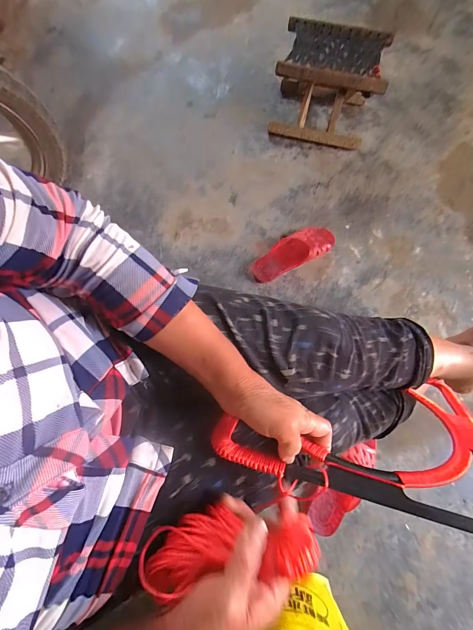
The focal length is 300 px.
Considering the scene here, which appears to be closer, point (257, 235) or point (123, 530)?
point (123, 530)

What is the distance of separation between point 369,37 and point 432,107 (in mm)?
341

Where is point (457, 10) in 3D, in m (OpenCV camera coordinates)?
(0.744, -1.026, 1.021)

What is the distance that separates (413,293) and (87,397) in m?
0.784

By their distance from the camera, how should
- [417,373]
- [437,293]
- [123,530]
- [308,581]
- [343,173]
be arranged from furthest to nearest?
[343,173], [437,293], [308,581], [417,373], [123,530]

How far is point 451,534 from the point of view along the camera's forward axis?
0.605m

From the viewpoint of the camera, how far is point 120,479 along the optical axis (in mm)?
287

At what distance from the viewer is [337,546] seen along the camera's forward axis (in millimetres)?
610

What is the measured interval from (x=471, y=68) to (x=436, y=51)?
0.130 metres

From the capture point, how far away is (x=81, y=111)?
1006 millimetres

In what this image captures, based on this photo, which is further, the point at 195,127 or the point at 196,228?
the point at 195,127

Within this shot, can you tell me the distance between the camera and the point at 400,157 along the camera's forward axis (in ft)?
2.923

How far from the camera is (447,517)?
27.6 centimetres

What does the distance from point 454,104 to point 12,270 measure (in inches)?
50.09

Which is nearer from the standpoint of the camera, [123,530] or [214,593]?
[214,593]

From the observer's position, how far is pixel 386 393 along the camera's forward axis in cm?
50.3

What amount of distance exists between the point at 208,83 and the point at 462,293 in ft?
3.367

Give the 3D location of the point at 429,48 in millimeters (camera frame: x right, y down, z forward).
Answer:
(650, -899, 1021)

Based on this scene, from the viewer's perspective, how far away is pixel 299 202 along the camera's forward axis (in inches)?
34.00

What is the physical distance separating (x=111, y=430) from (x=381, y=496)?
0.875 ft

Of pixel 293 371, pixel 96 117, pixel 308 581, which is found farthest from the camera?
pixel 96 117

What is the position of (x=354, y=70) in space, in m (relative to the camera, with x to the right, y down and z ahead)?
(0.293, -0.605, 0.750)

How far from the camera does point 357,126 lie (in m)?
0.932
